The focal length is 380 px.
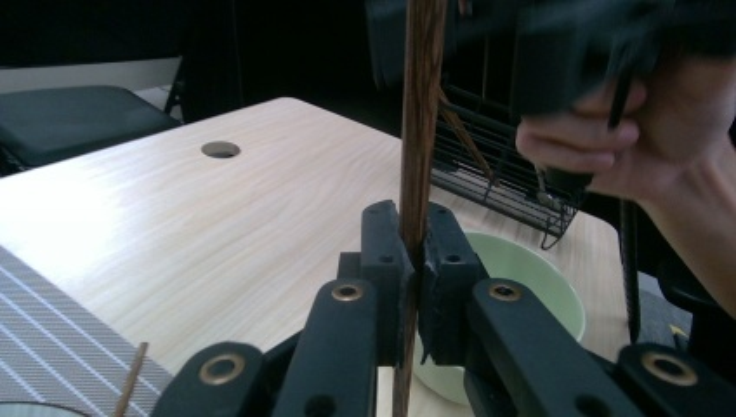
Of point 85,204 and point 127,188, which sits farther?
point 127,188

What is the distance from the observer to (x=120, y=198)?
38.1 cm

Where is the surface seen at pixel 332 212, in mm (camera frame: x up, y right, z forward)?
(-5, -42, 435)

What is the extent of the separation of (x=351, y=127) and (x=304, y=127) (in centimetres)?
8.4

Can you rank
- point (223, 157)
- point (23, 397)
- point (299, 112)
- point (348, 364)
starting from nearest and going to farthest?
point (348, 364), point (23, 397), point (223, 157), point (299, 112)

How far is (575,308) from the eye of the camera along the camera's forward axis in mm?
250

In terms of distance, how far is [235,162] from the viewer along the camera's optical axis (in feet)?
1.584

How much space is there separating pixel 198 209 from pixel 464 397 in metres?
0.307

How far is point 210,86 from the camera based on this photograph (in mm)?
1551

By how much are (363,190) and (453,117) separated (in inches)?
5.66

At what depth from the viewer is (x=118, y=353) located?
251 mm

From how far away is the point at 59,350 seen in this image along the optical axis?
0.805 ft

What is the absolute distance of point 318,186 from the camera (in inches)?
18.73

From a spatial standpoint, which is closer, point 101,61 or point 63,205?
point 63,205

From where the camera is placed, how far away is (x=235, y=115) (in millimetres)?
601

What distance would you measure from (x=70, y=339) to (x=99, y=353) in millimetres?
24

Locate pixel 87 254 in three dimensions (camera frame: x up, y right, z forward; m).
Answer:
(-0.039, -0.237, 0.314)
